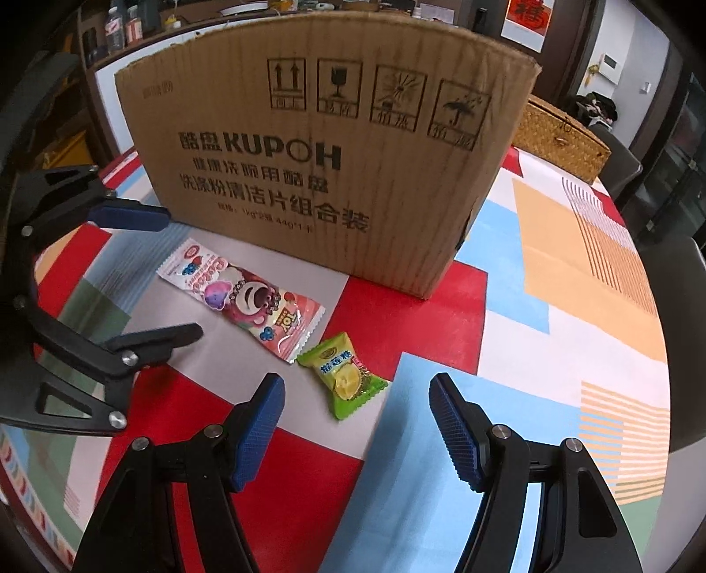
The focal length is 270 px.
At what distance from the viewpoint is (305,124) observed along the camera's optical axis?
0.09 m

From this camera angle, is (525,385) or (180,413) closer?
(180,413)

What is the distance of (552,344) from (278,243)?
0.21 meters

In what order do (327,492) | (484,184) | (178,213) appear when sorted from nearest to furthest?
(484,184) → (327,492) → (178,213)

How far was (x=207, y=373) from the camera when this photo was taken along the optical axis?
13.8cm

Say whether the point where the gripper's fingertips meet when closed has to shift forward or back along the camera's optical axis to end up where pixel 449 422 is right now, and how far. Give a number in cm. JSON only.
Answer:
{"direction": "back", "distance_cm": 3.8}

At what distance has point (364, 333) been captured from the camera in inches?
6.26

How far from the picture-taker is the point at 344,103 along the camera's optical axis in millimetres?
78

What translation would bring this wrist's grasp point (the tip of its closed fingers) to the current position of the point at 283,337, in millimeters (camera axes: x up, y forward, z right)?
(18, 18, -42)

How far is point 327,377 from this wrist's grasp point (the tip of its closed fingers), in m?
0.02

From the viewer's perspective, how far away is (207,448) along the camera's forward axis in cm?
6.4

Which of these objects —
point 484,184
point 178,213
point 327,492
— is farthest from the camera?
point 178,213

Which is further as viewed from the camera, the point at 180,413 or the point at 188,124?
the point at 180,413

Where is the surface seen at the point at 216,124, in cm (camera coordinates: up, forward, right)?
(8.7, 9.8, -6.8)

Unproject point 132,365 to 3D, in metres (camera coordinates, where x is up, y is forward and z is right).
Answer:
(-0.026, 0.084, -0.095)

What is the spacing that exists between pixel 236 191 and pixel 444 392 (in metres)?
0.15

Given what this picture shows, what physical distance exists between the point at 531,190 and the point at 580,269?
0.12 m

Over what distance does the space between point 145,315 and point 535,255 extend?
0.32m

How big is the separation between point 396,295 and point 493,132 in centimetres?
11.8

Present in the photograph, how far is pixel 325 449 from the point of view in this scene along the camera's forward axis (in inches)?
4.91

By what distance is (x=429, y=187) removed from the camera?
9.8cm

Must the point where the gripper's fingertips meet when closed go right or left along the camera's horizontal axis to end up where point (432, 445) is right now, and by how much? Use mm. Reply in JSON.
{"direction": "right", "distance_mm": 40}

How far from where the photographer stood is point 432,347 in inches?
6.21

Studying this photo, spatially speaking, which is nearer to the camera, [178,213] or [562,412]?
[562,412]

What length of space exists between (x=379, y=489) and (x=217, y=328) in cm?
13.1

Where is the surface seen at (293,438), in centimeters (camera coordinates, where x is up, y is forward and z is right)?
(-7.0, 12.6, -3.3)

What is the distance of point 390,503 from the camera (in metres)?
0.11
